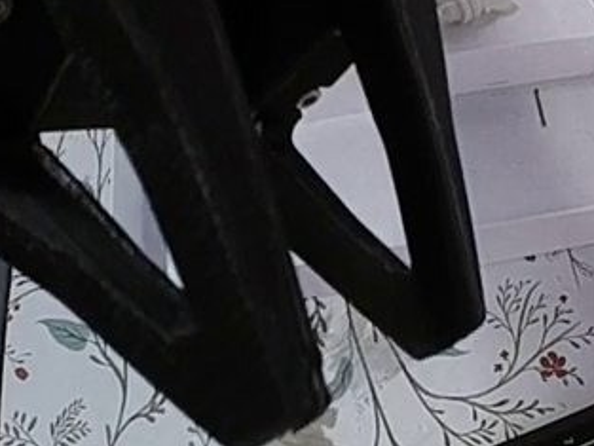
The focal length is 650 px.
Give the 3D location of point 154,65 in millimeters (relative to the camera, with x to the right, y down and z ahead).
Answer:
(-14, -16, 63)

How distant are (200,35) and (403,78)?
4.5cm

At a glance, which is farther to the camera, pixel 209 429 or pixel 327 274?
pixel 327 274

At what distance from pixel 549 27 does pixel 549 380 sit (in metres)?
0.21

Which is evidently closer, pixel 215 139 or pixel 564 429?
pixel 215 139

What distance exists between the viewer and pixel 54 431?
28.3cm

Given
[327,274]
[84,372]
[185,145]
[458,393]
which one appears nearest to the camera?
[185,145]

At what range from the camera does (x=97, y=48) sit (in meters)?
0.06

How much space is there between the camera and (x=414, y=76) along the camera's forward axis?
0.10 meters

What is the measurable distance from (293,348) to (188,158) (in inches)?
0.89

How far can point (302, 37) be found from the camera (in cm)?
11.8

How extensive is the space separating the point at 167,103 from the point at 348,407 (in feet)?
0.74

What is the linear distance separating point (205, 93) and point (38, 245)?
0.03 meters

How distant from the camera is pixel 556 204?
298 millimetres

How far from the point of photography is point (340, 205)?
0.12 meters

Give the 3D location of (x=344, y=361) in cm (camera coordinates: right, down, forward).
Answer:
(2.1, 6.0, 27.9)

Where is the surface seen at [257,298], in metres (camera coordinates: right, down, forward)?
(-0.004, 0.008, 0.066)

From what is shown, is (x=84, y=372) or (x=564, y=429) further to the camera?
(x=84, y=372)

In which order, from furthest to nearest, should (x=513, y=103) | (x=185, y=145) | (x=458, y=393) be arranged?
(x=513, y=103) > (x=458, y=393) > (x=185, y=145)

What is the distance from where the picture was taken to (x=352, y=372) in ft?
0.91

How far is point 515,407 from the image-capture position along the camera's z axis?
10.10 inches

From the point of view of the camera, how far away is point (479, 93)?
1.105 feet

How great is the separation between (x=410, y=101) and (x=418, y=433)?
0.627 ft
